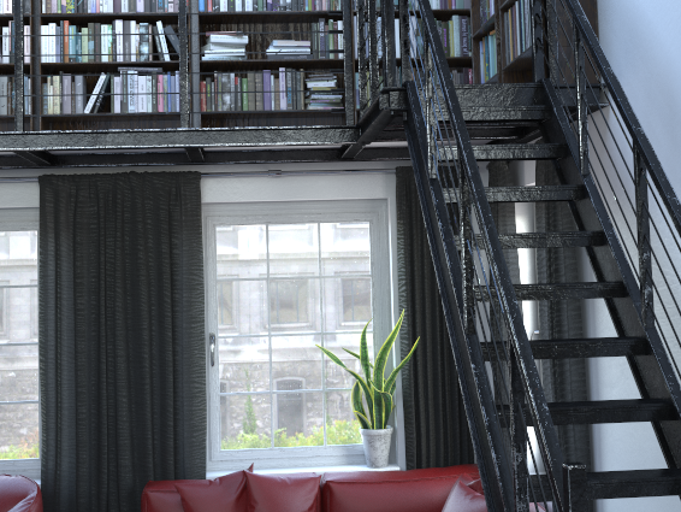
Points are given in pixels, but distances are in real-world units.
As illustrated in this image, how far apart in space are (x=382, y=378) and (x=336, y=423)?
0.46 metres

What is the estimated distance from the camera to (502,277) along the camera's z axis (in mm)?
2834

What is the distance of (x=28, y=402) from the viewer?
6376 millimetres

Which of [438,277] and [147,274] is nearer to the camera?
[438,277]

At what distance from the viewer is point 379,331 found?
21.5ft

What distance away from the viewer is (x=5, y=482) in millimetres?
5866

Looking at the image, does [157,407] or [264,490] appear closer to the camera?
[264,490]

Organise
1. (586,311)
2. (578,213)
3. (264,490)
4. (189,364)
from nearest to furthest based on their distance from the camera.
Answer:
(578,213), (586,311), (264,490), (189,364)

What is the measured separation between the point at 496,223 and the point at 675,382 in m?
2.90

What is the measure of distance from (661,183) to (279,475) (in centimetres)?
356

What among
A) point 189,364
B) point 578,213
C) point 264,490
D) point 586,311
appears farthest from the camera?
point 189,364

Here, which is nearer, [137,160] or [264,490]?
[264,490]

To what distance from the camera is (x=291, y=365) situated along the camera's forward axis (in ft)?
21.4

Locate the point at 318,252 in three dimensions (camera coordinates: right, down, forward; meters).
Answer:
(-0.14, -0.02, 6.56)

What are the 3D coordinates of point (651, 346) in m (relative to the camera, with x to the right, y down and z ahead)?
(0.95, 0.27, 3.28)

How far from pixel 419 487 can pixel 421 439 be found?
35 centimetres

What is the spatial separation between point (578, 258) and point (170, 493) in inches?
103

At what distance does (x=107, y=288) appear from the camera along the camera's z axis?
6219 millimetres

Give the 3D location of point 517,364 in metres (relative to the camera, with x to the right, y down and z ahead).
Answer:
(0.45, 0.27, 2.73)

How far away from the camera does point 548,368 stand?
5.08 metres

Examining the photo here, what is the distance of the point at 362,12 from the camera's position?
5.44m

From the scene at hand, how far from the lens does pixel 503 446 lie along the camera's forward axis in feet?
9.55

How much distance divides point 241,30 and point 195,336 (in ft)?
6.07
